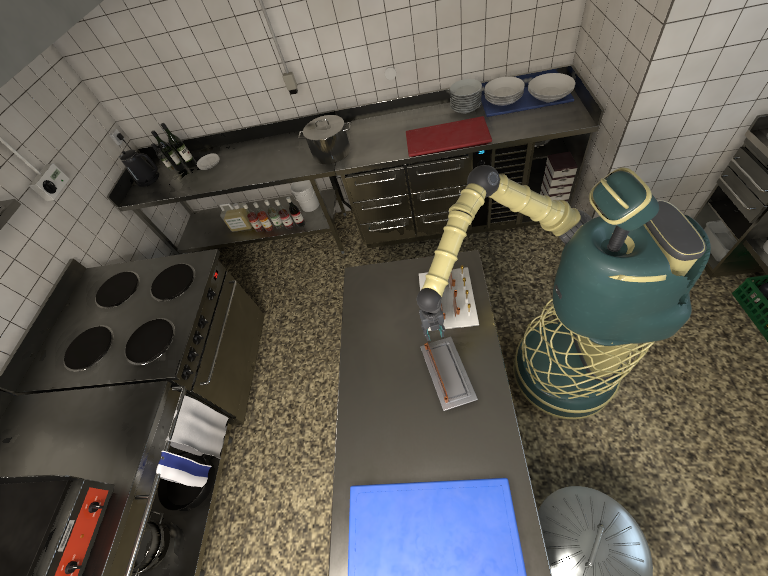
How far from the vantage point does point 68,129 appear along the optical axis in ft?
7.805

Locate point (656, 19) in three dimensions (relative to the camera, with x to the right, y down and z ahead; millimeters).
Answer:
(1196, -1179, 1626)

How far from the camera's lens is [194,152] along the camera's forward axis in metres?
2.929

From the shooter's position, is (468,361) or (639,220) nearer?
(639,220)

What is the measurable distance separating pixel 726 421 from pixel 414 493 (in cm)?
188.4

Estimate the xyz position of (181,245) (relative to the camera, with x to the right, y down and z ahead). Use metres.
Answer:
(-1.737, -0.365, 3.177)

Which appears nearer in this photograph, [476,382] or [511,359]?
[476,382]

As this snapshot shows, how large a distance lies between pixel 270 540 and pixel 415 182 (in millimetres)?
2352

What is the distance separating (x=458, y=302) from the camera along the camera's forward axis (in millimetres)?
1688

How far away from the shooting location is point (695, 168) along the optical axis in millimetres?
2197

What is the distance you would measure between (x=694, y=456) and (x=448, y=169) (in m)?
2.105

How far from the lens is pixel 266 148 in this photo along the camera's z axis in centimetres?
276.8

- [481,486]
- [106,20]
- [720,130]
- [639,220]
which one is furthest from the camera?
[106,20]

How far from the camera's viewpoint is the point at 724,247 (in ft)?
7.705

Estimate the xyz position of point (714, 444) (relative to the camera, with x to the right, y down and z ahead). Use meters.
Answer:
(1.736, 0.822, 1.945)

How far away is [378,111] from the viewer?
8.912ft

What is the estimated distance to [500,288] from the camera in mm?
2728

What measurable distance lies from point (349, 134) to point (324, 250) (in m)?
1.024

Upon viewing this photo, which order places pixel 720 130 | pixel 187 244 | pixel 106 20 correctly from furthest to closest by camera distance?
1. pixel 187 244
2. pixel 106 20
3. pixel 720 130

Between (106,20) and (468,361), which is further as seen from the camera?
(106,20)

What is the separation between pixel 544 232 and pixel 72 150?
336.6 centimetres

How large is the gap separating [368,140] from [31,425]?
2.437 metres

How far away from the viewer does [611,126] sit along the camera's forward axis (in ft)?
6.911
